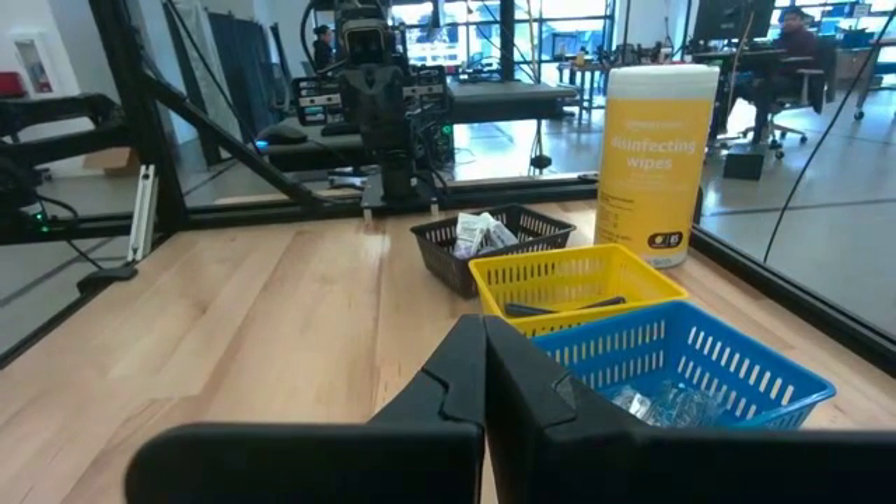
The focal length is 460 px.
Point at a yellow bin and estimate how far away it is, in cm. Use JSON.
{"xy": [562, 280], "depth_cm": 44.2}
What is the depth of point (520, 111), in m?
1.093
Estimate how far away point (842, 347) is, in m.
0.371
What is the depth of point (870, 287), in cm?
201.9
